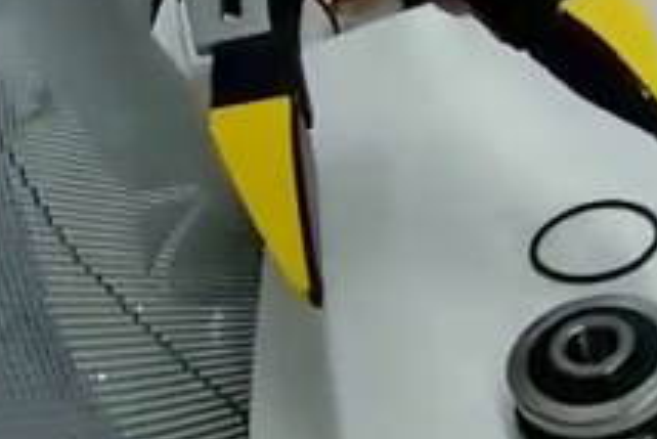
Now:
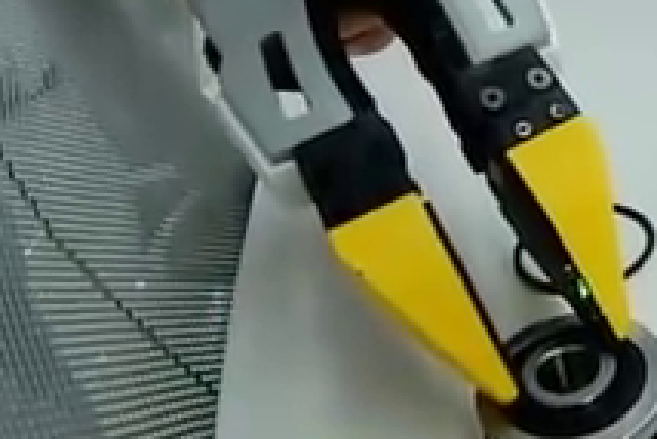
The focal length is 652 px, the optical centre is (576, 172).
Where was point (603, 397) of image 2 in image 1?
[624, 367]
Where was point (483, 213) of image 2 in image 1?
[500, 209]
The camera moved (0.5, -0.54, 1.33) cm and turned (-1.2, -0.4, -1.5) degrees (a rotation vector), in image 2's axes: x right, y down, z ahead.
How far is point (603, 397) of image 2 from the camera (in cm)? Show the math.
Match in image 1: (624, 367)
Lens distortion: too large to triangulate
Depth ~ 12.5 cm
